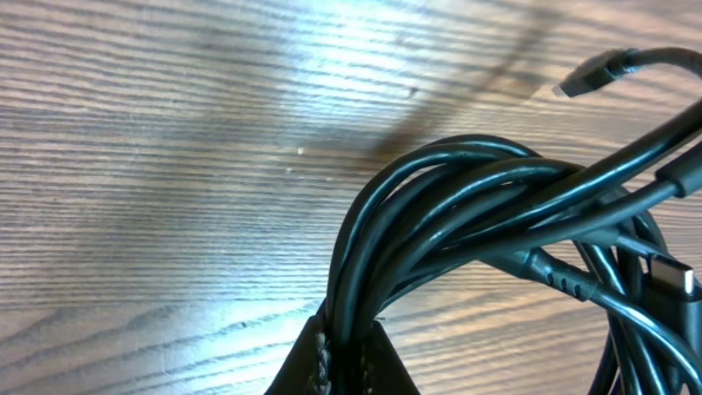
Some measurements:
1. Where in the image do you see the counter, and how far from the camera (in cm)? It may not be in the frame, in which case answer 'skip'.
<152, 166>, 17 centimetres
2. Judging from the image, how far is the spot at <590, 337> from the spot at <368, 139>? (Unit: cm) Round it. Tell me briefly.
roughly 21 centimetres
3. Can you tell if the spot at <449, 173> is closer to the camera than the spot at <302, 296>? Answer yes or no.
yes
